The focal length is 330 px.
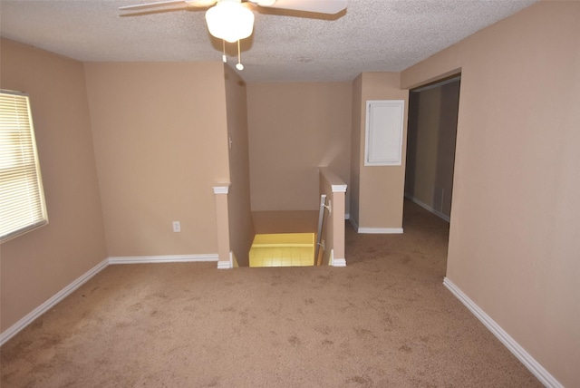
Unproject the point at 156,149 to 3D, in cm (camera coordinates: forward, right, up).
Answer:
(368, -148, 50)

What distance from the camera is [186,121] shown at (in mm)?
3652

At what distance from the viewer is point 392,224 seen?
484 centimetres

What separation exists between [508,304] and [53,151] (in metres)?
3.85

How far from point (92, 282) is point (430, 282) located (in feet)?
11.1

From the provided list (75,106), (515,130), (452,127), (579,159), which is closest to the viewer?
(579,159)

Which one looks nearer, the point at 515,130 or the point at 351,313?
the point at 515,130

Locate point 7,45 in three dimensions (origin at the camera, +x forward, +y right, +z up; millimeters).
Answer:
(2494, -2115, 1110)

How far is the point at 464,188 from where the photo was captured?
286 cm

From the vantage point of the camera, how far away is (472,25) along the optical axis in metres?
2.42

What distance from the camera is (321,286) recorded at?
10.6 feet

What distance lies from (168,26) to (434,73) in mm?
2527

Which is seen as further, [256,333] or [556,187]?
[256,333]

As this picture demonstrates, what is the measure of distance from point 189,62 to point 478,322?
3606mm

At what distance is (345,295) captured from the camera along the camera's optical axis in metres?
3.04

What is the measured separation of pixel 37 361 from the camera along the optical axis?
222 centimetres

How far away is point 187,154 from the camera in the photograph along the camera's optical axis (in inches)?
146

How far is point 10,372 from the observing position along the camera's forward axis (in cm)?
212

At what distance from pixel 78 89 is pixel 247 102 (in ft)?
8.36

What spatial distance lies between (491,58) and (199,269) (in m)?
3.31

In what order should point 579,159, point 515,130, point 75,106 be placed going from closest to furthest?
point 579,159 → point 515,130 → point 75,106

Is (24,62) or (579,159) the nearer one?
(579,159)

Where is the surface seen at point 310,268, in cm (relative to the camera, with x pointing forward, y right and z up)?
(363, 22, -82)
